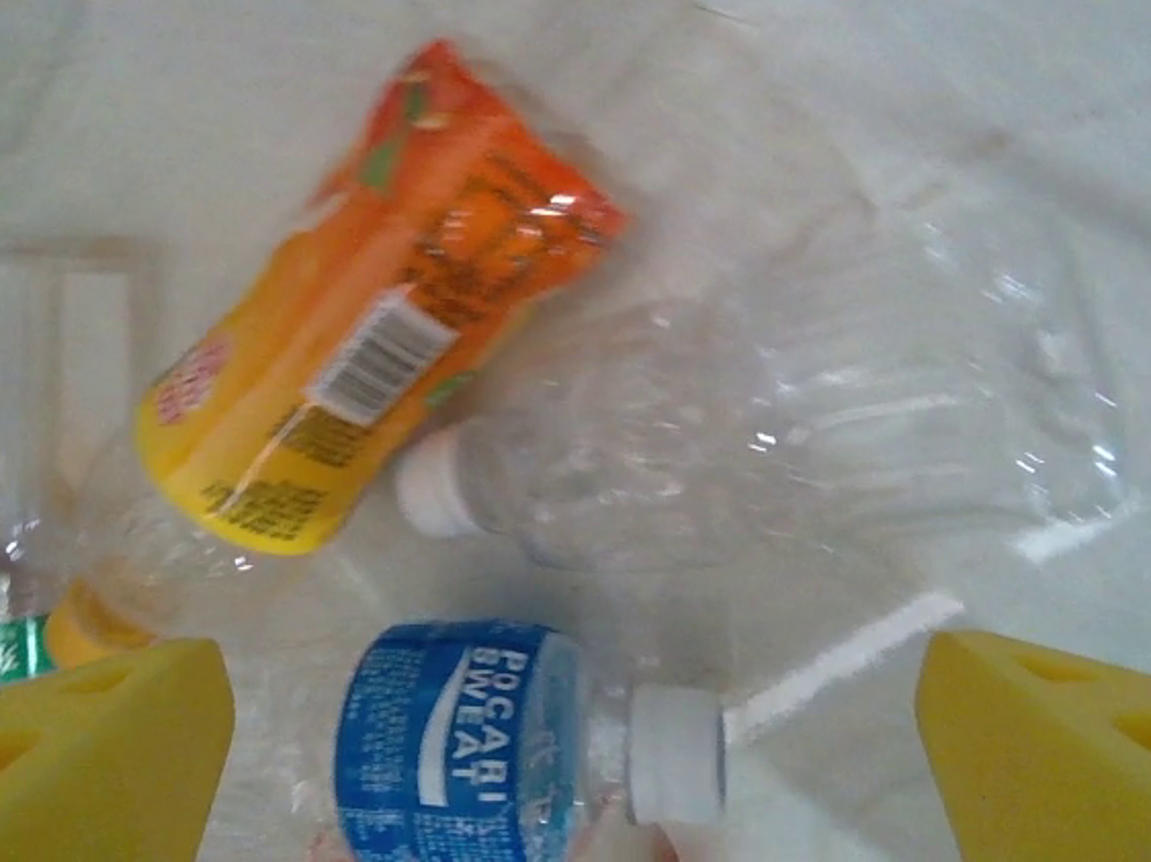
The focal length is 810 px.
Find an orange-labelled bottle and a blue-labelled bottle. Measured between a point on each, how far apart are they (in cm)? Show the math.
Orange-labelled bottle: at (363, 392), depth ≈ 18.5 cm
Blue-labelled bottle: at (455, 740), depth ≈ 18.2 cm
Gap across the image ≈ 8.2 cm
Depth gap = 18.5 - 18.2 = 0.3 cm
Total distance = √(gap across the image² + depth gap²) = √(8.2² + 0.3²) = 8.2 cm
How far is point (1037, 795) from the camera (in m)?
0.07
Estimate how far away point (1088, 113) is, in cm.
19.0
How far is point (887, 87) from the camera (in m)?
0.20
